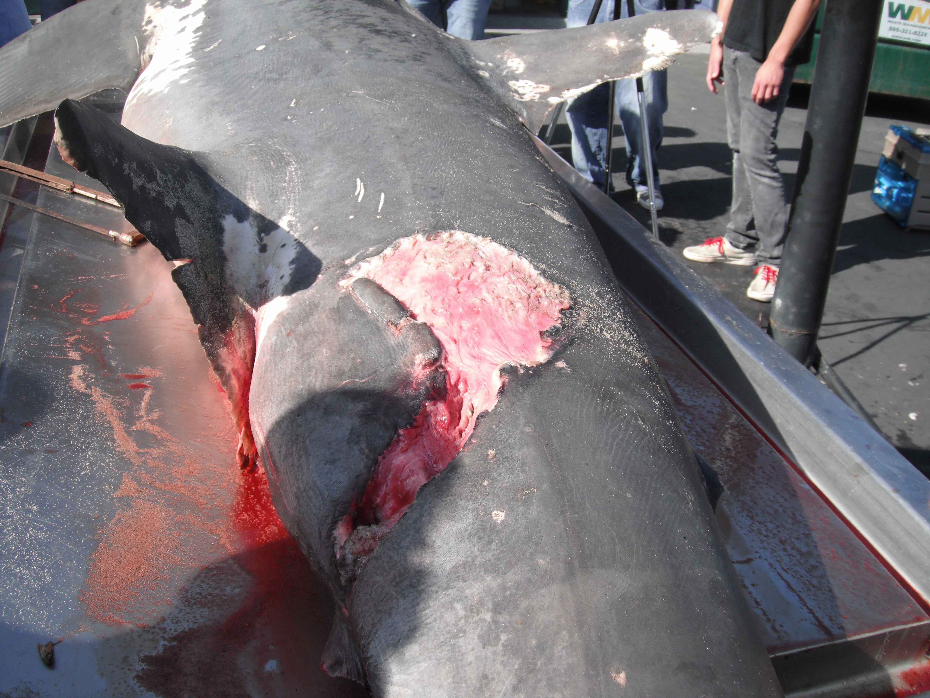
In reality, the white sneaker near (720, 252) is 0.10 metres wide.
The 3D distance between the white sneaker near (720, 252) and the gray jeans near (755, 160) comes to 0.52 metres.
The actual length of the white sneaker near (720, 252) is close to 0.29 metres.
